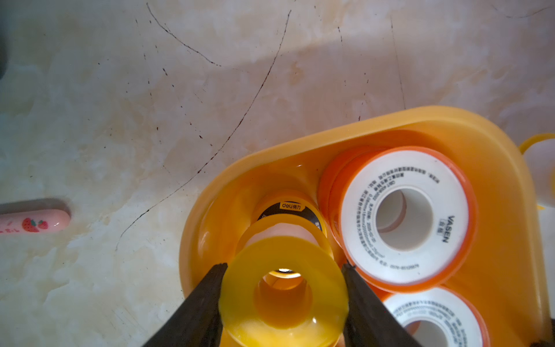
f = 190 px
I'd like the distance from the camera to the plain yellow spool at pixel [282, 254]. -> Approx. 8.0 cm
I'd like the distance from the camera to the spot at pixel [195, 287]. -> Approx. 7.8 cm
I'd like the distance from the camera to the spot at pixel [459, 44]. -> Approx. 13.7 cm
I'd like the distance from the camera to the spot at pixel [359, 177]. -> Approx. 9.7 cm
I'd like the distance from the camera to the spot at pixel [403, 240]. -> Approx. 10.3 cm
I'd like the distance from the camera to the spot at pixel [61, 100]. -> Approx. 13.5 cm
